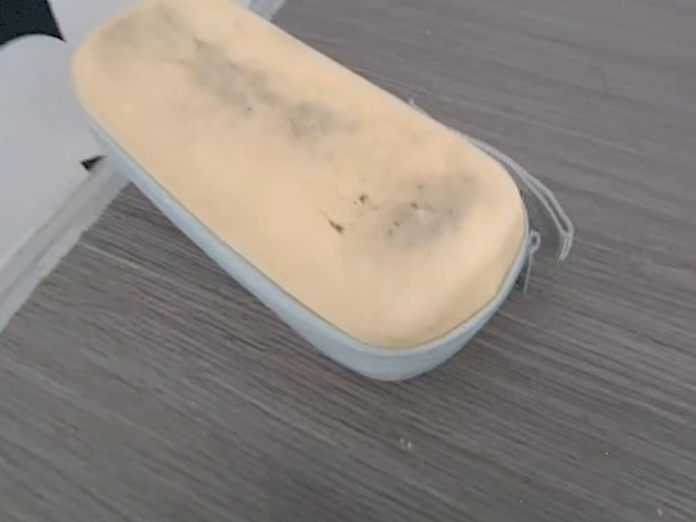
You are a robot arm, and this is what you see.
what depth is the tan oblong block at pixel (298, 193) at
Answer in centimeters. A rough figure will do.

20

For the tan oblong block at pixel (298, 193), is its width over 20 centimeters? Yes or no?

no

